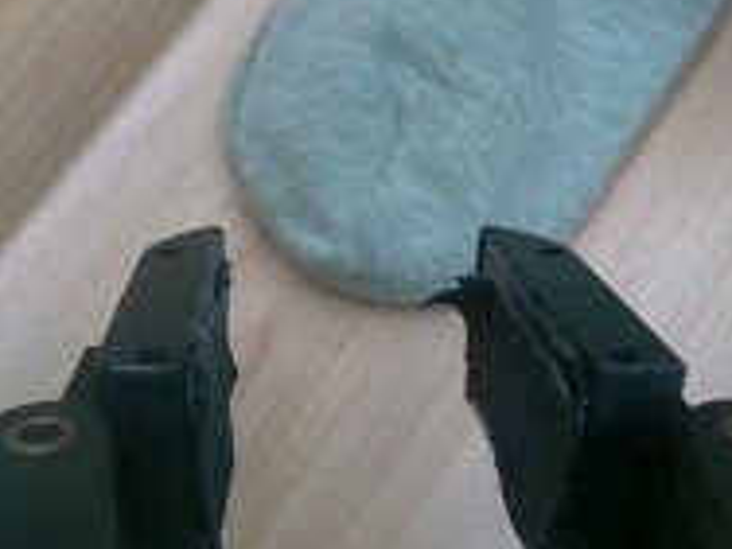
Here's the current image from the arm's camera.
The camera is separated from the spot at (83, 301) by 15cm.
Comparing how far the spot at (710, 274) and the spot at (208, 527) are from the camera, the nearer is the spot at (208, 527).
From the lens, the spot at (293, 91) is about 15cm away.
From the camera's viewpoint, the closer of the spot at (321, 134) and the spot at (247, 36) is the spot at (321, 134).
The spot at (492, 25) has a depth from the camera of 16cm.
